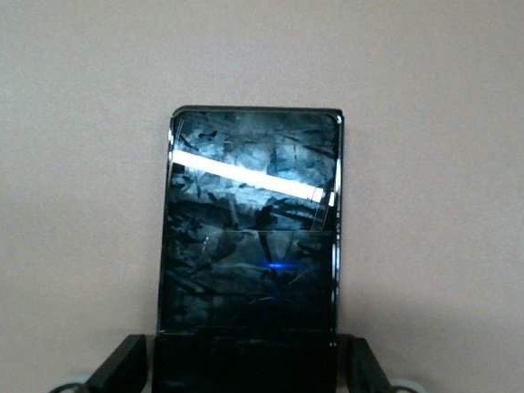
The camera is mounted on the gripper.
> Is the long black phone at column 249, row 244 at a distance of less than 0.1 metres from the tips of the gripper fingers?
Yep.
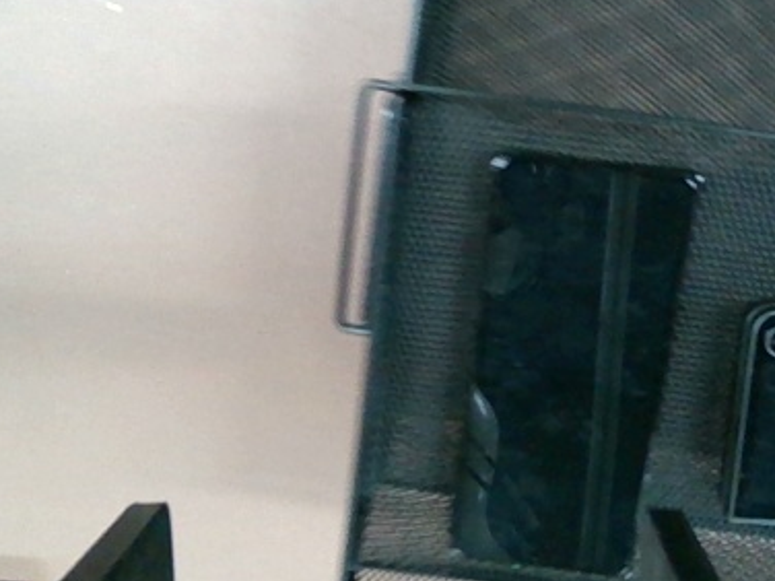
> Is the long phone at column 578, row 361 at a distance of less than 0.2 metres from the tips of the gripper fingers?
Yep.
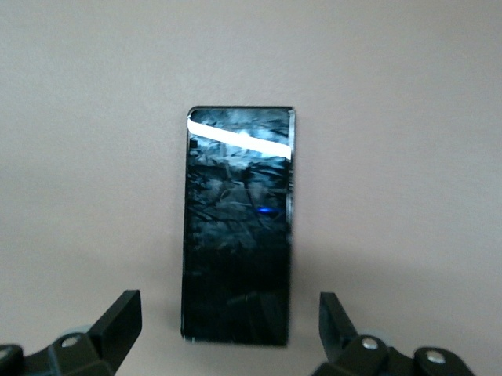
> Is the long black phone at column 238, row 226 at a distance of less than 0.038 metres from the tips of the gripper fingers?
Nope.
